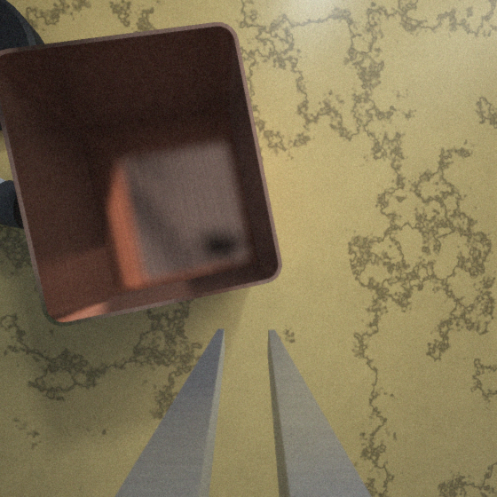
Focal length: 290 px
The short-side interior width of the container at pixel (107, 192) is 0.111 m.
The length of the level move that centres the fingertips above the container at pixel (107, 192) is 0.086 m.
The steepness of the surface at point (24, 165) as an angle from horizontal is 90 deg.
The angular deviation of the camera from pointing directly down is 5 deg.
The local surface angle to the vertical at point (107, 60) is 0 deg.
